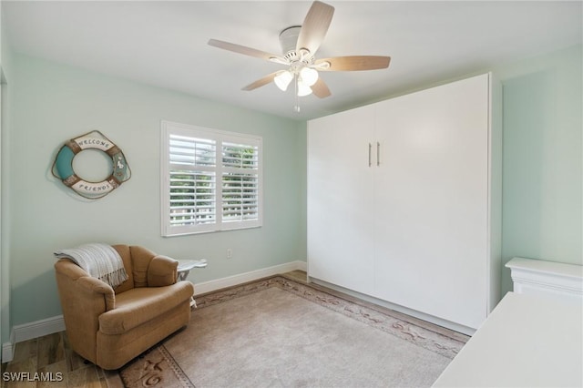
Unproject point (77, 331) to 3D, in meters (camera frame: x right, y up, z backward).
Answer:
(-1.60, -1.02, -2.13)

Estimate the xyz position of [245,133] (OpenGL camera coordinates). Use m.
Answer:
(-0.65, 0.86, -4.05)

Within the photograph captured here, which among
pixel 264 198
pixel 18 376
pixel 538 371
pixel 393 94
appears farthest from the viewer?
pixel 264 198

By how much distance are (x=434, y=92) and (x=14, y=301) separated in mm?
4218

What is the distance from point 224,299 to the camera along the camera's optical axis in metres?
3.41

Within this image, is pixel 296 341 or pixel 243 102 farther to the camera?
pixel 243 102

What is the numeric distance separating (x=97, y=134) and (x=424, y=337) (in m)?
3.65

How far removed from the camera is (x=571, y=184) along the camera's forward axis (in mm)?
2348

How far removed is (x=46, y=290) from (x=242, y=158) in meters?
2.51

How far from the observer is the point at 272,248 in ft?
14.6

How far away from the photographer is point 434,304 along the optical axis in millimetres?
2750

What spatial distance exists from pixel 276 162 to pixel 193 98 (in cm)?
150

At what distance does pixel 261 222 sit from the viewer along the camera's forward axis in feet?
13.9

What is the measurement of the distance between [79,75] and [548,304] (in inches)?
149

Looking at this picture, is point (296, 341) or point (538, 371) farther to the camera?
point (296, 341)

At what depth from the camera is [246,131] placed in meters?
4.07

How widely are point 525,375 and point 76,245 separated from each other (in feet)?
10.9

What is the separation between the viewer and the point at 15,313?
245cm

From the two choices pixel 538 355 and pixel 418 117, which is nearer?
pixel 538 355

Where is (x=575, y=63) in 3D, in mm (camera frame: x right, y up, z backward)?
(2325, 1071, -2334)

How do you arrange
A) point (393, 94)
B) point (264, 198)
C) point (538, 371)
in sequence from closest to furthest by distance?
point (538, 371) → point (393, 94) → point (264, 198)

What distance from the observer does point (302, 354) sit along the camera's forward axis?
7.47 ft

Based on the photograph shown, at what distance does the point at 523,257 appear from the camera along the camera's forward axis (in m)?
2.58
